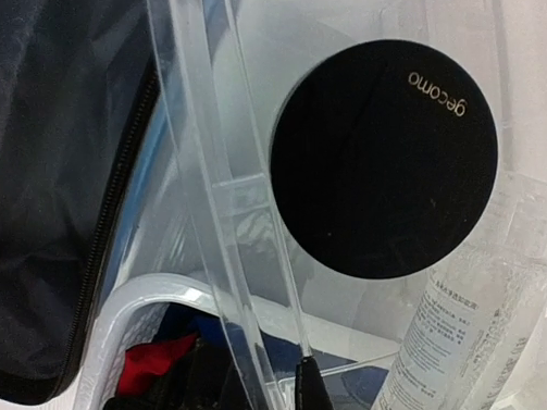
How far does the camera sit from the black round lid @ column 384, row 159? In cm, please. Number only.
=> 9.1
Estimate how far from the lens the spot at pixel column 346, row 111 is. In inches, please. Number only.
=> 3.5
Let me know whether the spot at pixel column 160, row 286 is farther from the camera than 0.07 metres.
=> yes
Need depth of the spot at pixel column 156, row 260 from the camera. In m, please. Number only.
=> 0.271
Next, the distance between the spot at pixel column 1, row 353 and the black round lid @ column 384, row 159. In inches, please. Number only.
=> 9.5
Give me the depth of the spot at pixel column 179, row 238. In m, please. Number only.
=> 0.268
